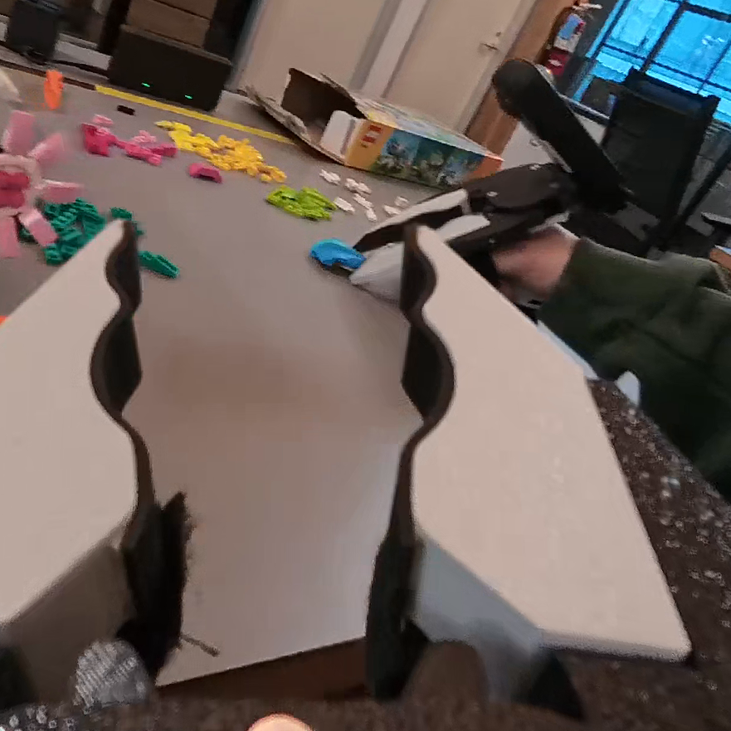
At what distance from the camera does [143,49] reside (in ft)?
2.09

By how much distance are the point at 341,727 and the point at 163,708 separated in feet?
0.05

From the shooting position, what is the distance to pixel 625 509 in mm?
81

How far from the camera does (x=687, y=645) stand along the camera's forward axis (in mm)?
69

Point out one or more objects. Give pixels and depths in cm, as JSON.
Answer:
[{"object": "pink flower", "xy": [2, 189], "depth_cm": 24.7}, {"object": "blue petal", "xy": [335, 255], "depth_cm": 49.2}]

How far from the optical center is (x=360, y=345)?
409 millimetres

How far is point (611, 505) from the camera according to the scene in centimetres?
8.1

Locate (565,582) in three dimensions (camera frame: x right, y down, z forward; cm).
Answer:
(1.9, 2.1, 7.3)

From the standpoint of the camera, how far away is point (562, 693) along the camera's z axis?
0.07m

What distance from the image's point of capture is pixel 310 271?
468mm

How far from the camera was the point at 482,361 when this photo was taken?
0.10 metres

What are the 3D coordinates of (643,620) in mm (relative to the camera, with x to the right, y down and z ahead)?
(25, 23, 71)

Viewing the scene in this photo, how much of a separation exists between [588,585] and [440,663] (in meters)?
0.02
